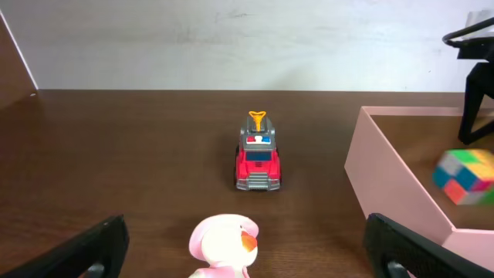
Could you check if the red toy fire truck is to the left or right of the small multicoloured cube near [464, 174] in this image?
left

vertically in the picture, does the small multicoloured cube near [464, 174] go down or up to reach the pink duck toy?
down

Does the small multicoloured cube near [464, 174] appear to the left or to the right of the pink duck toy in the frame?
right

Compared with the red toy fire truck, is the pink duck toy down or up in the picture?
down

